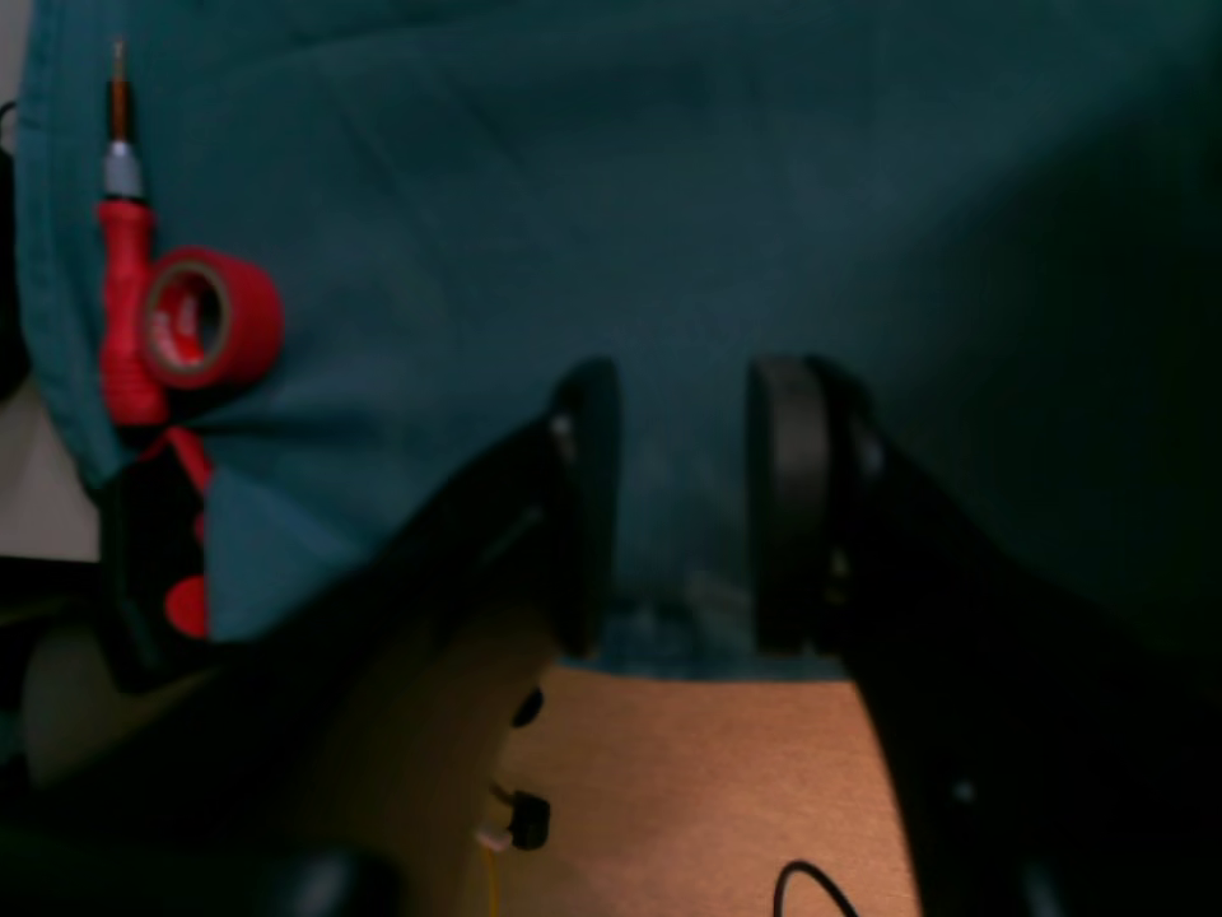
From the image, the width of the red tape roll at (209, 322) is estimated at 5 centimeters.
